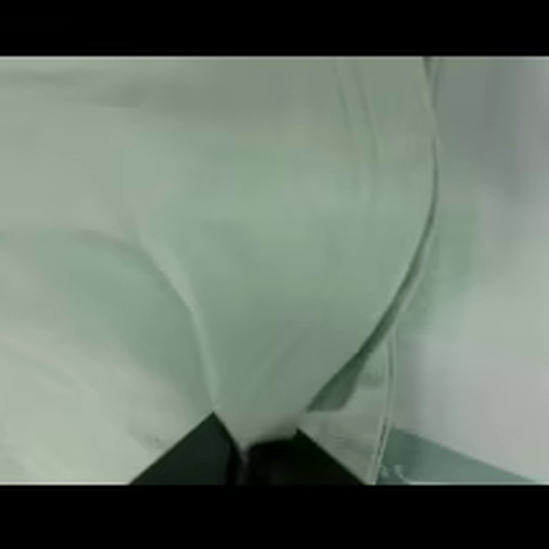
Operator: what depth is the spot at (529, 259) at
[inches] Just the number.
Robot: 7
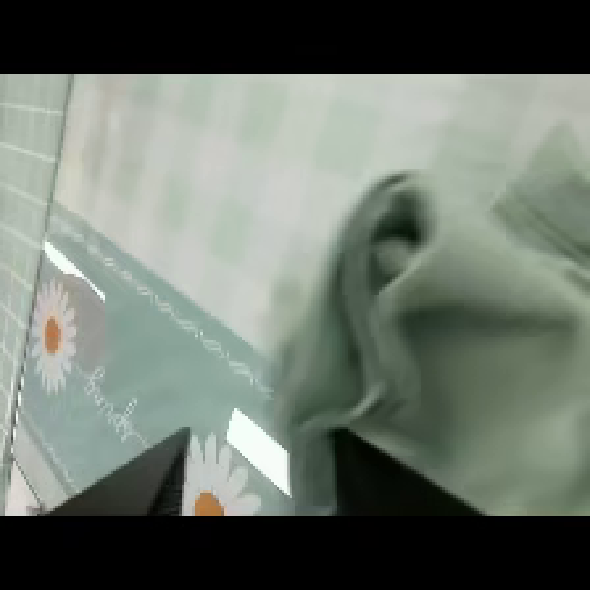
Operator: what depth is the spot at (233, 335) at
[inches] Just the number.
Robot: 16
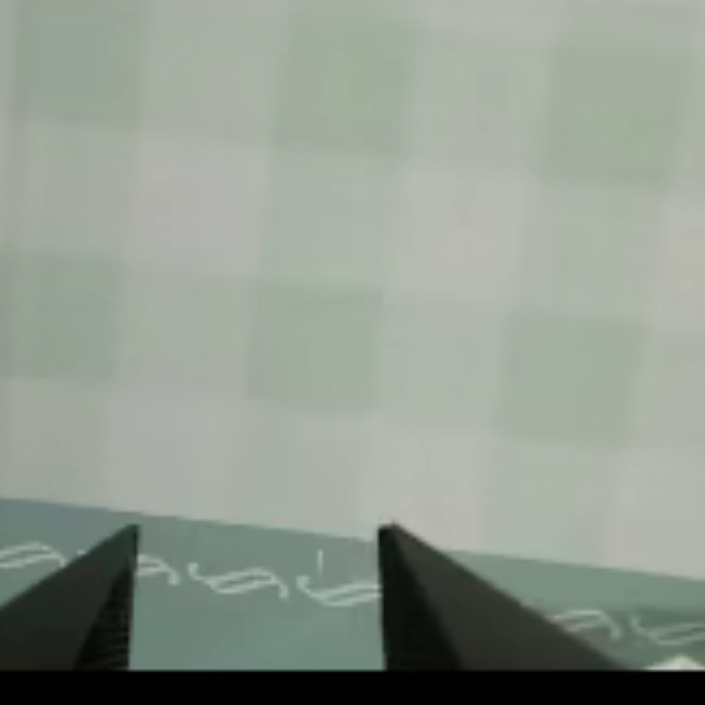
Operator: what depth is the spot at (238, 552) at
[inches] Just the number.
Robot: 13
